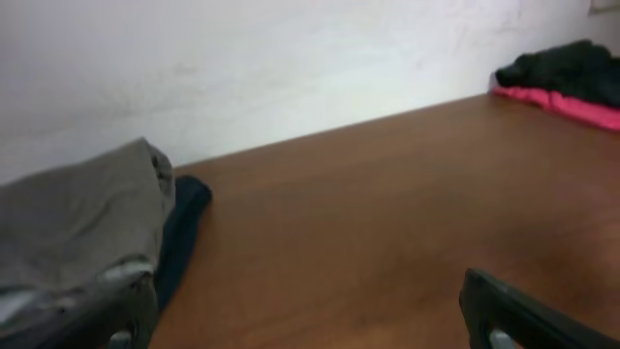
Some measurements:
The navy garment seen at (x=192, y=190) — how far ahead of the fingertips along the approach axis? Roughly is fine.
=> 33 cm
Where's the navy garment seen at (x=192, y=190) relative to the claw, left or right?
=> left
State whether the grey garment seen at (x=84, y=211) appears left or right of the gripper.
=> left
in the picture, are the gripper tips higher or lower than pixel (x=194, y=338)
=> higher
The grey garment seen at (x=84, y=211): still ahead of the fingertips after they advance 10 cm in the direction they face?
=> yep
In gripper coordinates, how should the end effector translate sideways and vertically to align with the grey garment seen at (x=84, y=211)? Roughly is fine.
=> 26 cm to the left, 12 cm down
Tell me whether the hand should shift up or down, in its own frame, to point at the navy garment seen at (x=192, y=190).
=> down
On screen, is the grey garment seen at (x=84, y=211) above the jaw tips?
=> yep
